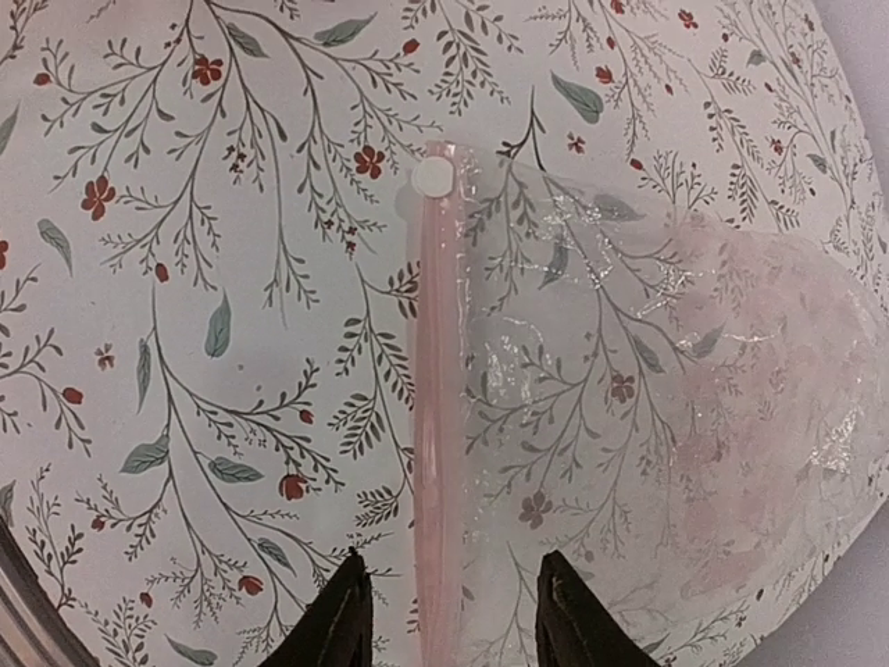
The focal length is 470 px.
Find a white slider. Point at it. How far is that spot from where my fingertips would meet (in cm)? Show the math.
Where the fingertips would meet: at (452, 573), depth ≈ 9.3 cm
White slider: at (435, 177), depth ≈ 18.5 cm
Ahead = object depth - fingertip depth = 18.5 - 9.3 = 9.2 cm
Right of the fingertips ≈ -0.6 cm
Down from the fingertips ≈ -11.4 cm
Distance = √(ahead² + right² + down²) = √(9.2² + (-0.6)² + (-11.4)²) = 14.7 cm
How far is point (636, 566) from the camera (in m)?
0.239
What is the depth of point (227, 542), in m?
0.182
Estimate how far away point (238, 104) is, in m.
0.176
